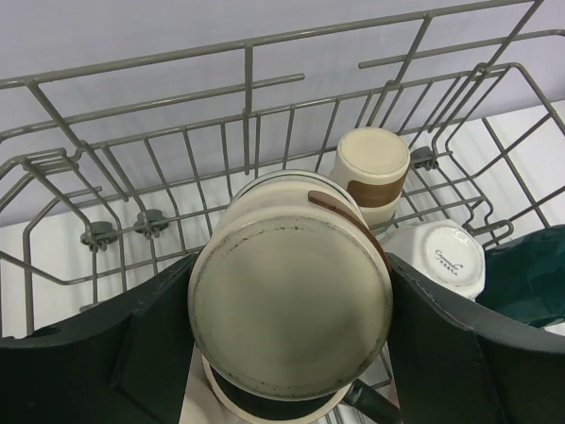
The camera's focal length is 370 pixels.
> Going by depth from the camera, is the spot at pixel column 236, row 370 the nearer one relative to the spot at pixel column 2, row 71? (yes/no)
Yes
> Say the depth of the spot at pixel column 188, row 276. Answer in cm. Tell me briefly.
12.4 cm or so.
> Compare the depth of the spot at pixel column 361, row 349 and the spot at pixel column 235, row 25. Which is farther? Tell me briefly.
That's the spot at pixel column 235, row 25.
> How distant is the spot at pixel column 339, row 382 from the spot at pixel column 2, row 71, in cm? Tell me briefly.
Close to 28.6 cm.
